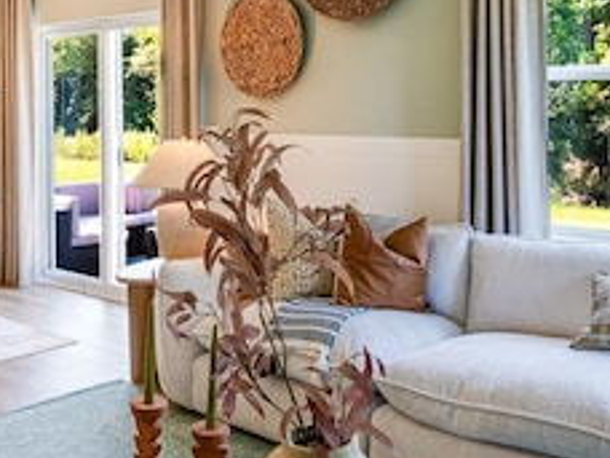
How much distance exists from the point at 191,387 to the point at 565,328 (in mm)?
1624

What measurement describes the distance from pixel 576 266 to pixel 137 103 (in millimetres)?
3545

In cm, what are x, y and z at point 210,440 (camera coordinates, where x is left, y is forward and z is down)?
(22, 198, 46)

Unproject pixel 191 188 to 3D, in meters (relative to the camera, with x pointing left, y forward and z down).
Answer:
(0.21, 1.53, -0.08)

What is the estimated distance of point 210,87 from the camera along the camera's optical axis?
5.15m

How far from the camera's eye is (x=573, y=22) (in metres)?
3.91

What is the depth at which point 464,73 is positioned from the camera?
3.92m

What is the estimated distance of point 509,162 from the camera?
3.84 metres

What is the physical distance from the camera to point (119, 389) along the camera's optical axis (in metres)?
4.20

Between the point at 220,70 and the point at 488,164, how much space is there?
1.92m

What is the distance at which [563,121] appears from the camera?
4.00m

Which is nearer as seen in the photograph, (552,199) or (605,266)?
(605,266)

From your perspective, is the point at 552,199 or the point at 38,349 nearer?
the point at 552,199

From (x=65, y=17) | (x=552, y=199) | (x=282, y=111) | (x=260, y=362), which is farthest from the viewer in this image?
(x=65, y=17)

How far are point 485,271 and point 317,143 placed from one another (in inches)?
55.4

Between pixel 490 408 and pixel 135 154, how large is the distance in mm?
3864

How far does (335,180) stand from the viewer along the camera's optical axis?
4615 millimetres

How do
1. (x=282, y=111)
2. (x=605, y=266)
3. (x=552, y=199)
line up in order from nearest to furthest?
(x=605, y=266), (x=552, y=199), (x=282, y=111)

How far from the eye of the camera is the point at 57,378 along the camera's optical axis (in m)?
4.38

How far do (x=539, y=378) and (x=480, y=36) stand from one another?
172 cm

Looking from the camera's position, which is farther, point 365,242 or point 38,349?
point 38,349

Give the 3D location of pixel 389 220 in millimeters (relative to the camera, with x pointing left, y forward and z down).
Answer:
(-377, 3910, -55)

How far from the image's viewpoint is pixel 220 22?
5048mm
